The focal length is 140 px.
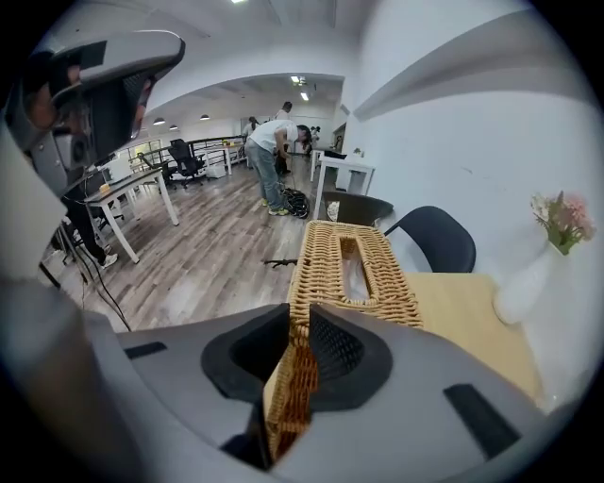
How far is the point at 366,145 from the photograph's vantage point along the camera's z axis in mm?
1589

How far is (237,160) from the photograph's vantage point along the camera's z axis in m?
4.614

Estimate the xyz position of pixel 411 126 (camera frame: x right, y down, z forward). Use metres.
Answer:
(0.735, -0.723, 0.655)

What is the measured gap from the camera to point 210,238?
1.400 meters

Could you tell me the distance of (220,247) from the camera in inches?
51.24

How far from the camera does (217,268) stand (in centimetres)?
110.2

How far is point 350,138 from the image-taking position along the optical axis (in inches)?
82.30

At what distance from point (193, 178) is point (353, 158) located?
3518 millimetres

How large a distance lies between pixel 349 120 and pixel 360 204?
85.52 inches

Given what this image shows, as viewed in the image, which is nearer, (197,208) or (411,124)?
(411,124)

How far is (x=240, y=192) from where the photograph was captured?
243.4 centimetres

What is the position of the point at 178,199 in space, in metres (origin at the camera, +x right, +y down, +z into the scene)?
(-2.300, -0.687, 2.152)

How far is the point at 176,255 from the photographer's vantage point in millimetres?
1151

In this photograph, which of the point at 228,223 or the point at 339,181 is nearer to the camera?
the point at 228,223

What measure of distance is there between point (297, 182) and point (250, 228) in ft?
6.259

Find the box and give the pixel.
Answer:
(350, 274)

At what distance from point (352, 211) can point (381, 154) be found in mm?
812

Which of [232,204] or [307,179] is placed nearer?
[232,204]
